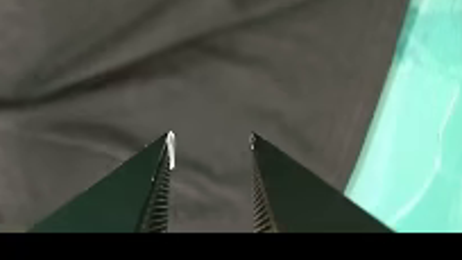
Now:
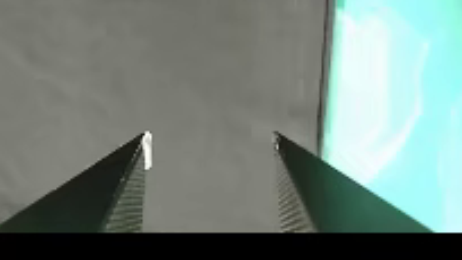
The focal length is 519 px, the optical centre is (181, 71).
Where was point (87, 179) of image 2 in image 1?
on the gripper
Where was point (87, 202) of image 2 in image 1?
on the gripper
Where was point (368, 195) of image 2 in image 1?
on the gripper
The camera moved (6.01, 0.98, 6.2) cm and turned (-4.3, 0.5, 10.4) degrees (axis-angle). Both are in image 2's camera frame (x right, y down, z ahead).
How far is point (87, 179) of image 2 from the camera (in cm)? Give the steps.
Match in image 1: it moves with the camera, so can't triangulate
Estimated depth: about 12.9 cm
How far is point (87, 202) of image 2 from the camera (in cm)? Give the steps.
Match in image 1: it moves with the camera, so can't triangulate
Estimated depth: about 11.6 cm
